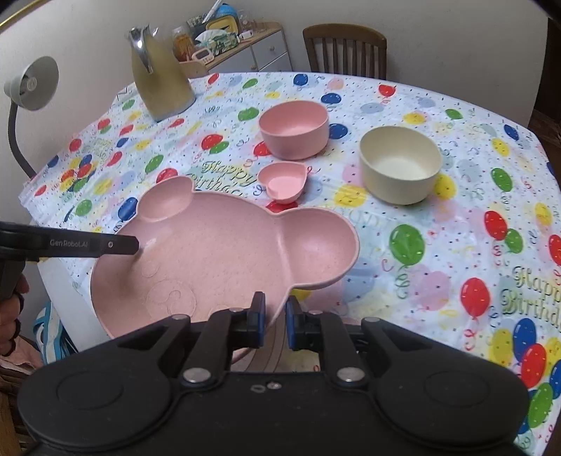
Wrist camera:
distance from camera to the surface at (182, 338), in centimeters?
about 7.9 cm
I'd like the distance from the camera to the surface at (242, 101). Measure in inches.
about 21.4 in
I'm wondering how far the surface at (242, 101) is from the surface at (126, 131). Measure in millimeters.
about 356 mm
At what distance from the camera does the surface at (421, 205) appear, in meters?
about 0.296 m
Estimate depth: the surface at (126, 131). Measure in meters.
about 0.615 m
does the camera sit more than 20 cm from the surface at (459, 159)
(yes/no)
yes
